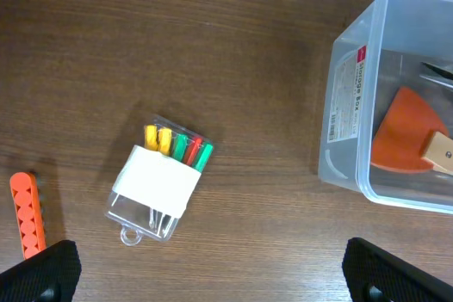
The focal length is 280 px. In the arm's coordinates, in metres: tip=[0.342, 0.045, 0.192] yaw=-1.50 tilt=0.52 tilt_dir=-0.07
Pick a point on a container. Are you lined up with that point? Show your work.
Container: pixel (159, 175)
Spot straight below the gripper: (197, 197)
Error right in the image: about -0.037 m
Error up in the image: about 0.024 m
Image right, in the arm's axes = (cos(yaw), sin(yaw)) = (cos(-1.50), sin(-1.50)) = (0.071, -0.997)
Image up, in the arm's axes = (-sin(yaw), cos(yaw)) = (0.997, 0.071)
Move = error right * image right + error up * image up = -0.037 * (0.071, -0.997) + 0.024 * (0.997, 0.071) = (0.021, 0.039) m
Goal = tip + move = (0.342, 0.045) + (0.021, 0.039) = (0.363, 0.084) m
Length of the move = sqrt(0.021^2 + 0.039^2) = 0.044 m
Lined up (within 0.02 m)? 0.044 >= 0.02, so no
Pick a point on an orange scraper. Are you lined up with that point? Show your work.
Orange scraper: pixel (414, 149)
Spot straight below the gripper: (197, 197)
Error right in the image: about 0.241 m
Error up in the image: about 0.055 m
Image right, in the arm's axes = (cos(yaw), sin(yaw)) = (cos(-1.50), sin(-1.50)) = (0.071, -0.997)
Image up, in the arm's axes = (-sin(yaw), cos(yaw)) = (0.997, 0.071)
Move = error right * image right + error up * image up = 0.241 * (0.071, -0.997) + 0.055 * (0.997, 0.071) = (0.072, -0.236) m
Goal = tip + move = (0.342, 0.045) + (0.072, -0.236) = (0.414, -0.191) m
Length of the move = sqrt(0.072^2 + (-0.236)^2) = 0.247 m
Lined up (within 0.02 m)? 0.247 >= 0.02, so no
